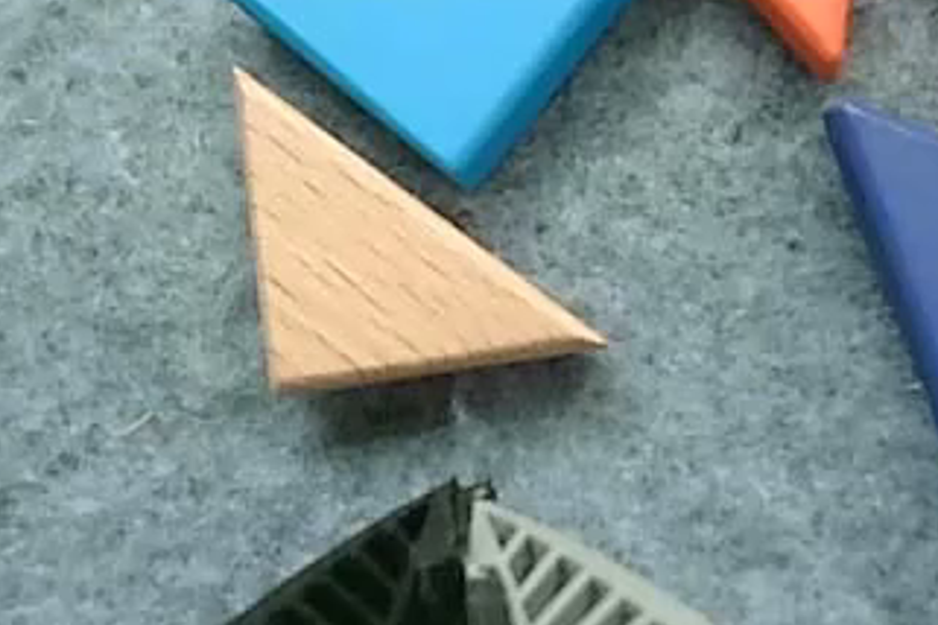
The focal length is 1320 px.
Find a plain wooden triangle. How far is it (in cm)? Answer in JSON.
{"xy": [369, 255], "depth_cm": 13.3}
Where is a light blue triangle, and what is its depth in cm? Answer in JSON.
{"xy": [460, 30], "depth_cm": 13.4}
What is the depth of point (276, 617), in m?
0.106
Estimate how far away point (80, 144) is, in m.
0.150
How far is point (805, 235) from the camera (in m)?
0.136
